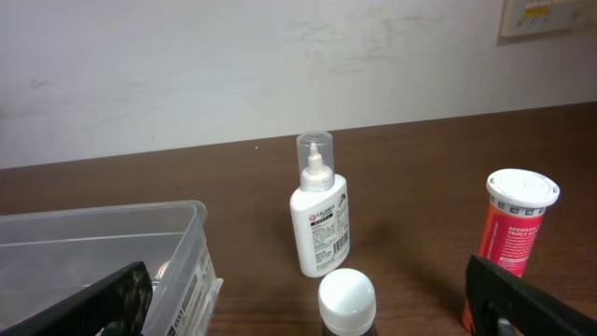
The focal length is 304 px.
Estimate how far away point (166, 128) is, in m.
0.631
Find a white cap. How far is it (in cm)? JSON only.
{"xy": [347, 298], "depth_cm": 15.0}
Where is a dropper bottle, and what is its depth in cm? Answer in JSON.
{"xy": [318, 219], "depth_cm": 26.3}
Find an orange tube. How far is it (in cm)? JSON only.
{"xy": [513, 224], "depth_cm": 17.1}
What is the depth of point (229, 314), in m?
0.279
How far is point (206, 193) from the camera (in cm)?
47.0
